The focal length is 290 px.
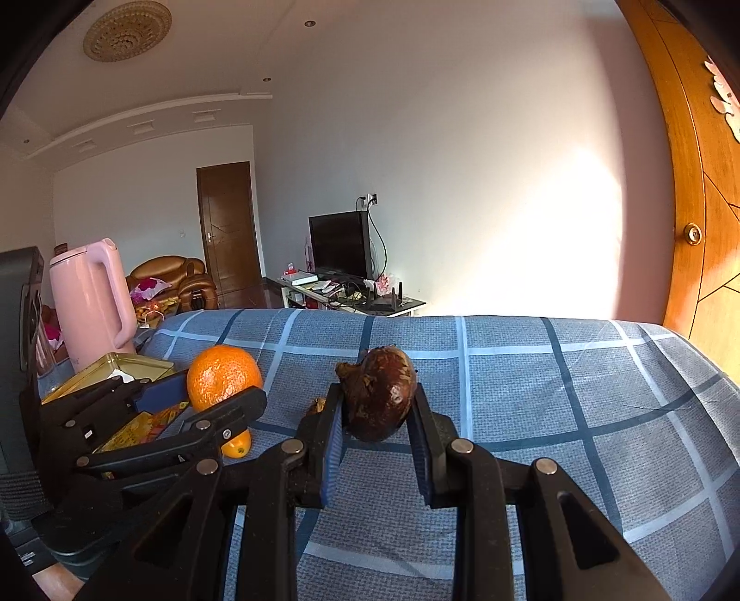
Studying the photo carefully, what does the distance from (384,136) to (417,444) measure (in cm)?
182.3

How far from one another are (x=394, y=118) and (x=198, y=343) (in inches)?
64.33

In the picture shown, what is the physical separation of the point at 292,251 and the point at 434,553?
3.29 m

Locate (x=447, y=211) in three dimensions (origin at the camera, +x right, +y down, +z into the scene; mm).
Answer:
(371, -534, 1328)

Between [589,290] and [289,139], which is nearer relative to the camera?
[589,290]

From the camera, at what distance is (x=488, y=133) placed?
0.98 m

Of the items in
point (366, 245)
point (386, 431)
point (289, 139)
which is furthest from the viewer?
point (289, 139)

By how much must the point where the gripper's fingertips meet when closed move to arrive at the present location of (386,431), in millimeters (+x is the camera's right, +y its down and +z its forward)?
(4, 6, -30)

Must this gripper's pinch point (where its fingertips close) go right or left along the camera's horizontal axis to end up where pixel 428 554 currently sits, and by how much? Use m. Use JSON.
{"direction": "right", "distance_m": 0.032}

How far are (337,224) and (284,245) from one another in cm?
171.1

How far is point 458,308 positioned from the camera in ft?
4.76

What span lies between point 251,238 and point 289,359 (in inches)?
173.60

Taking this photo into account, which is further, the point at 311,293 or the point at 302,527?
the point at 311,293

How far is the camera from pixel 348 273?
1.93 metres

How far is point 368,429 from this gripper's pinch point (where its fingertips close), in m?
0.03

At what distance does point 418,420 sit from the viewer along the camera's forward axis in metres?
0.09

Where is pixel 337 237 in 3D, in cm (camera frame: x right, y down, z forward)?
(-24.8, -55.8, 191.5)

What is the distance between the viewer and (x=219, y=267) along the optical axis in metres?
3.89

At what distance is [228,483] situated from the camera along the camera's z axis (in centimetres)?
6.1

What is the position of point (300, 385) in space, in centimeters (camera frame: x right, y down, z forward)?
(-7.8, 7.2, 29.2)

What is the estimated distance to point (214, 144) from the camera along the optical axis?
128.30 inches

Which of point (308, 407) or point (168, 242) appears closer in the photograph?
point (308, 407)

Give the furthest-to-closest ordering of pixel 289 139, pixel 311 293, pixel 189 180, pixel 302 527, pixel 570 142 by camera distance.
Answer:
pixel 189 180 → pixel 289 139 → pixel 311 293 → pixel 570 142 → pixel 302 527

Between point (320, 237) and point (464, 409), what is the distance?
2058 mm

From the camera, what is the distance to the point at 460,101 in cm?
101.9

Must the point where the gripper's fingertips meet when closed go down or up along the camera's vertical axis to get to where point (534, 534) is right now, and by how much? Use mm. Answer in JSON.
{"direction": "down", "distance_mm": 18}

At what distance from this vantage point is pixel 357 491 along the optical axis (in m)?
0.18
